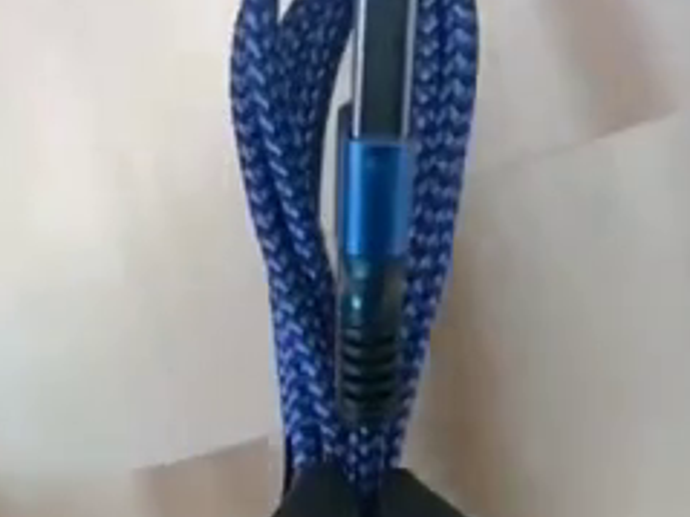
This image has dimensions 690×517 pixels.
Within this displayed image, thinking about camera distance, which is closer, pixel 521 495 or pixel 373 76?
pixel 373 76

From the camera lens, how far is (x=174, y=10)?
138 mm

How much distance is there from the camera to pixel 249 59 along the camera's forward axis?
0.101 m

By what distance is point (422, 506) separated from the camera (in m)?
0.091

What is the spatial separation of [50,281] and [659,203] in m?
0.091

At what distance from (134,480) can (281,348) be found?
0.181 feet

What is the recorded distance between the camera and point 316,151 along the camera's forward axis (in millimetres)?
103

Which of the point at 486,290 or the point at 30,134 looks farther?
the point at 30,134

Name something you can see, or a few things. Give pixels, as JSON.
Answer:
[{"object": "dark blue braided USB cable", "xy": [353, 111]}]

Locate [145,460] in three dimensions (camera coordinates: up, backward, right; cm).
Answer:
(-3.2, -14.6, -3.2)

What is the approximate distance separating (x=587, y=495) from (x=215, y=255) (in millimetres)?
62

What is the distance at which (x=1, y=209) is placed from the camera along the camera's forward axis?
15.1cm

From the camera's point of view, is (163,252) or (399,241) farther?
(163,252)

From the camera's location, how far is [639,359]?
4.77 inches

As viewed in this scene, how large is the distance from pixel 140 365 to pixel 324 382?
2.01 inches

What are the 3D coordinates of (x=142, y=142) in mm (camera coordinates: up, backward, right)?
(17, -141, -31)

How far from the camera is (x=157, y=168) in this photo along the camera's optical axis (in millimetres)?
141

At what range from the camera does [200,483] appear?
143 mm
